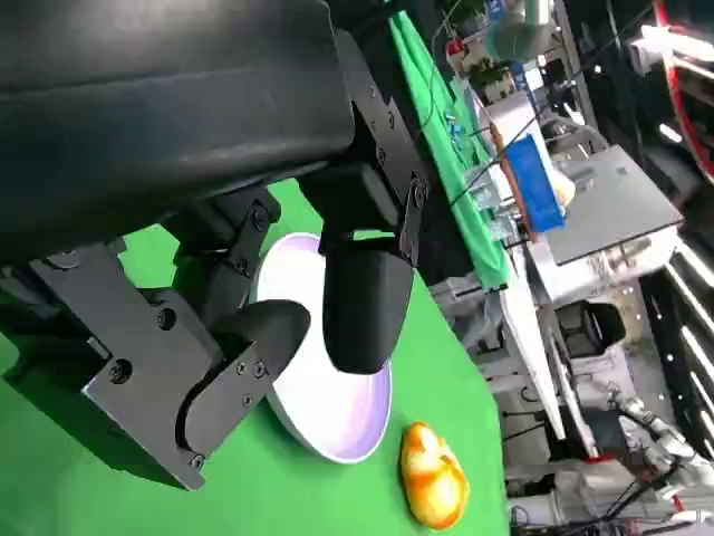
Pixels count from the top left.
From where the camera stands, is pixel (620, 96) or pixel (600, 201) closer? -> Pixel (600, 201)
From the camera, how far is pixel (682, 125) (metres)? -> 3.81m
From the camera, how far is pixel (366, 501) (metres)? -> 0.37m
